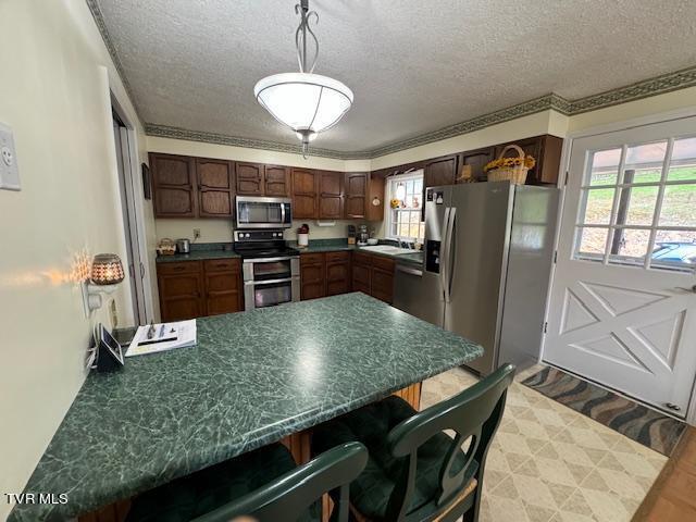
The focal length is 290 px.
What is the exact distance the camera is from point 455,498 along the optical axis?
0.90m

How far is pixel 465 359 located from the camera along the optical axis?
1.14 meters

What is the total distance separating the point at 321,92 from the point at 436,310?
2.35m

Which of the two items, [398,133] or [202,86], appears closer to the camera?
[202,86]

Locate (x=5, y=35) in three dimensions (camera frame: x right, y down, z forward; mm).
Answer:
(-740, -488, 622)

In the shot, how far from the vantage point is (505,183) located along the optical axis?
7.29ft

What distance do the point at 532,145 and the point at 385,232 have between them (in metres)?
2.35

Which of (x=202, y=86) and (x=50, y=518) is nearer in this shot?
(x=50, y=518)

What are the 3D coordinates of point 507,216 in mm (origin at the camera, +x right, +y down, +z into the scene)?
(1247, -345, 2248)

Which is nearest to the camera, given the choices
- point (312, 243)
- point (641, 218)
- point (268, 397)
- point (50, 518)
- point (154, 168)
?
point (50, 518)

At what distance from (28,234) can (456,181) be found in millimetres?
3169

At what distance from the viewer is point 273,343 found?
1.22 meters

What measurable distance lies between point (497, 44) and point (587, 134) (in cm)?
133

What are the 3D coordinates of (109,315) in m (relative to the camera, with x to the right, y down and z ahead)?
(-1.08, 0.25, 1.30)

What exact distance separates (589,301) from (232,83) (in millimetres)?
3415

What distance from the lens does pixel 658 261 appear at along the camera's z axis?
6.85 feet

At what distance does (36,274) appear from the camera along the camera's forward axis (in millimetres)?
680

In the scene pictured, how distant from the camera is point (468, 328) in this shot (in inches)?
102

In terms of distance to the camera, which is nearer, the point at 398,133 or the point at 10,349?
the point at 10,349

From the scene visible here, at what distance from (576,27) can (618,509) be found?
96.5 inches

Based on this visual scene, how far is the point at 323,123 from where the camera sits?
48.7 inches

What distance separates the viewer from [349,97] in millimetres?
1125

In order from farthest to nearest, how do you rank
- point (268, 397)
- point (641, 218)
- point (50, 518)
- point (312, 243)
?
point (312, 243), point (641, 218), point (268, 397), point (50, 518)
